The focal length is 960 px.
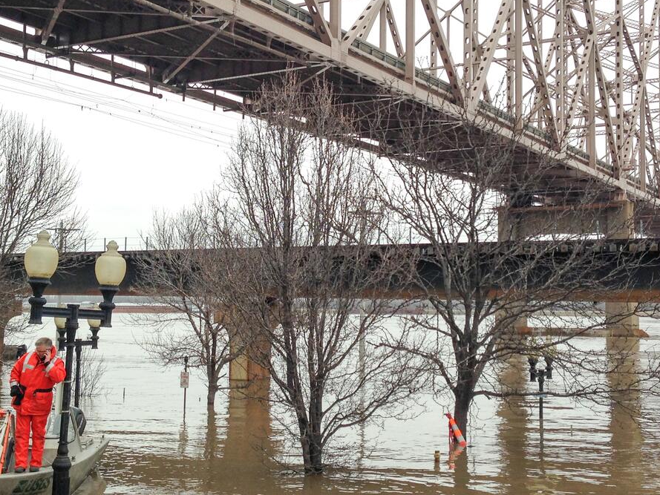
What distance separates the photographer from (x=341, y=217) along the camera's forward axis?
56.2 ft

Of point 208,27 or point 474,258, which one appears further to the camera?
point 208,27

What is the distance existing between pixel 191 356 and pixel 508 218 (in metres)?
14.6

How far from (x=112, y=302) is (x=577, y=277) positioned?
13357 mm

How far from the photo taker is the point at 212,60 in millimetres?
28814

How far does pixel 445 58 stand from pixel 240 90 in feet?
24.6

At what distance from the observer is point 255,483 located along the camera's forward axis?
56.5 feet

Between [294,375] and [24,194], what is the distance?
13.3 m

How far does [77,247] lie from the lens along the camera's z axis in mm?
36203

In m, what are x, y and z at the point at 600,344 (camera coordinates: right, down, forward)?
(22.30, 8.02, 80.07)

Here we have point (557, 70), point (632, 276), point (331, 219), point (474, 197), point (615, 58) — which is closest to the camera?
point (331, 219)

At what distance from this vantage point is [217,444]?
75.8ft

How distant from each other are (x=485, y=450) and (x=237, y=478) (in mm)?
6964

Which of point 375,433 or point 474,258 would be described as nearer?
point 474,258

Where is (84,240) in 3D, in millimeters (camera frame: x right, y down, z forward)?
(-8956, -271, 34810)

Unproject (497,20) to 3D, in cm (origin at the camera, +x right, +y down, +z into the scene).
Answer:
(689, -938, 3978)

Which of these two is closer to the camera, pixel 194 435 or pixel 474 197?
pixel 474 197

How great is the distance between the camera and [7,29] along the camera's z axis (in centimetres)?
2551

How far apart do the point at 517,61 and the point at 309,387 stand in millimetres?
28516

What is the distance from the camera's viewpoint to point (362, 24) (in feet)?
95.3

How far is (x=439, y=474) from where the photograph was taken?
18733 mm

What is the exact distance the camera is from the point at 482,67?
3756 centimetres

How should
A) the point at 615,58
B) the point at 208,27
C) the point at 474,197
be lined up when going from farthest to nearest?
the point at 615,58, the point at 208,27, the point at 474,197
